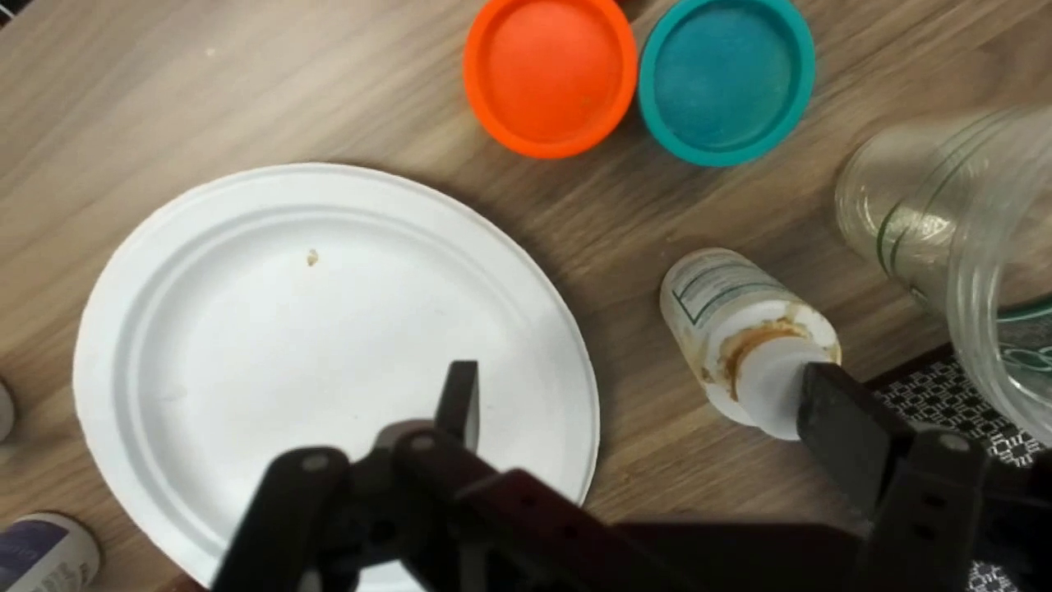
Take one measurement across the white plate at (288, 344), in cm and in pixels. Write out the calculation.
True size ~ 21.0 cm
Edges: (75, 411), (566, 304)
Apparent size = sqrt((566 - 75)**2 + (411 - 304)**2) = 503 px
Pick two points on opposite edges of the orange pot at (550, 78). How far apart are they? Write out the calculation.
True size ~ 5.1 cm
Edges: (463, 79), (636, 79)
Apparent size = 636 - 463 = 173 px
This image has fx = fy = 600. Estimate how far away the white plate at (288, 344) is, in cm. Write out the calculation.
Depth = focal length * true size / apparent size = 600 * 21.0 / 503 = 25.0 cm
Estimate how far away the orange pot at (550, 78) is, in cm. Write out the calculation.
Depth = focal length * true size / apparent size = 600 * 5.1 / 173 = 17.7 cm
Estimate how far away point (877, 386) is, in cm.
25.8
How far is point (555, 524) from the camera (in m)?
0.09
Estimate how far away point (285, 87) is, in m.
0.23
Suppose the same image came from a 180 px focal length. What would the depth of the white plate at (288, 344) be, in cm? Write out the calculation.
Depth = focal length * true size / apparent size = 180 * 21.0 / 503 = 7.5 cm
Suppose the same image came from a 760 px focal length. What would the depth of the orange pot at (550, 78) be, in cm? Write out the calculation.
Depth = focal length * true size / apparent size = 760 * 5.1 / 173 = 22.4 cm
